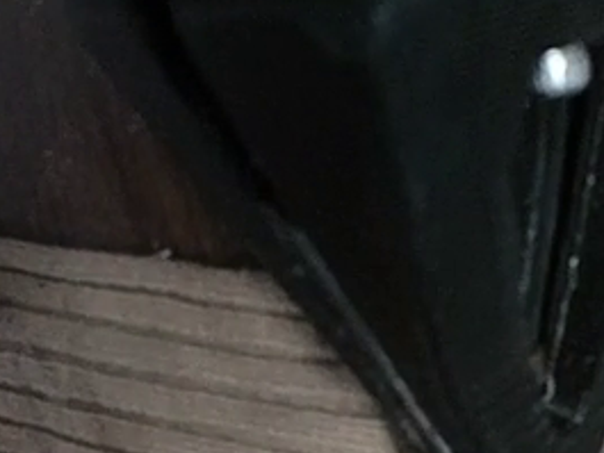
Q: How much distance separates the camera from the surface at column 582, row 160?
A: about 82mm
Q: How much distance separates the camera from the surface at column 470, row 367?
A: about 65mm
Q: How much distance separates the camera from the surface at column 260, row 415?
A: about 112mm
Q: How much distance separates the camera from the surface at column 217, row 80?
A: about 53mm
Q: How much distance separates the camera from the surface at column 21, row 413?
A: about 122mm
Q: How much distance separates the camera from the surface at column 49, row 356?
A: about 122mm
